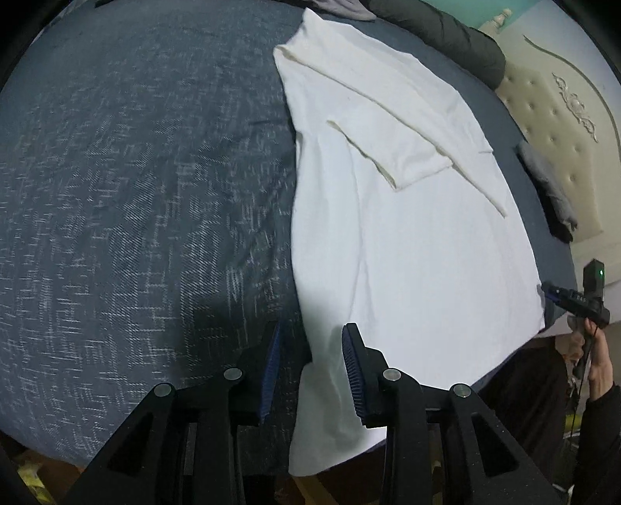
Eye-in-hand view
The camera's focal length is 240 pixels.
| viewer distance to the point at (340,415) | 131 millimeters |
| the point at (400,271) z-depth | 197 millimeters |
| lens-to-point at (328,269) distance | 162 millimeters |
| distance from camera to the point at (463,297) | 222 millimeters |
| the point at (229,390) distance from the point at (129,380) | 90 millimeters |
